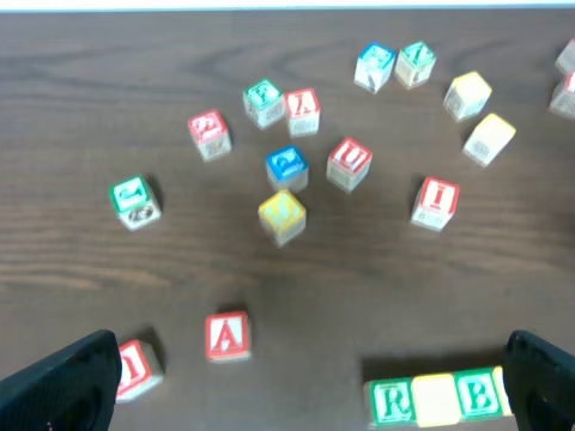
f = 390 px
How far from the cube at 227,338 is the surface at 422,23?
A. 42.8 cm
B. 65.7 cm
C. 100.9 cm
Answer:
A. 42.8 cm
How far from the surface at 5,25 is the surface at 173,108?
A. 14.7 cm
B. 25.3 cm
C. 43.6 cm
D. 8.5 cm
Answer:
B. 25.3 cm
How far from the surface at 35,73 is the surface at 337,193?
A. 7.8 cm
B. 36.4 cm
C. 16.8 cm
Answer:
B. 36.4 cm
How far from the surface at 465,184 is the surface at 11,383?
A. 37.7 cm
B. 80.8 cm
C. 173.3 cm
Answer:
A. 37.7 cm
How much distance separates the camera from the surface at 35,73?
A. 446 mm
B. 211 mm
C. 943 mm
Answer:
A. 446 mm
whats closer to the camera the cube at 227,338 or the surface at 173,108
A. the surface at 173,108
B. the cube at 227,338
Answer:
B. the cube at 227,338
